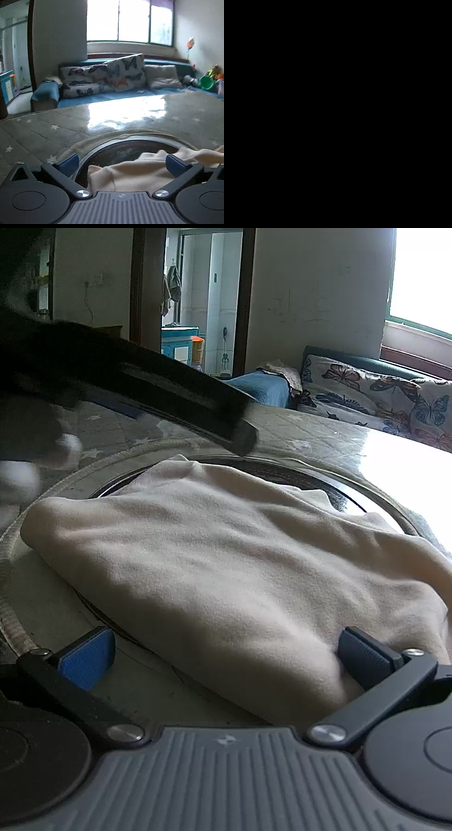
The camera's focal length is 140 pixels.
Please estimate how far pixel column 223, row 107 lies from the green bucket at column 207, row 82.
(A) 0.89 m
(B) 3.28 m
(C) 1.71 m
(C) 1.71 m

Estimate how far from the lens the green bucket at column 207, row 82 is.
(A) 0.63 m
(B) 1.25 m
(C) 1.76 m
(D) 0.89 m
(C) 1.76 m

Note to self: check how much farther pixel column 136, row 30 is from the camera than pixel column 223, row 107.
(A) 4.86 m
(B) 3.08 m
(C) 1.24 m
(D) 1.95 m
(D) 1.95 m

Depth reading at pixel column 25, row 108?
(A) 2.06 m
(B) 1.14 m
(A) 2.06 m

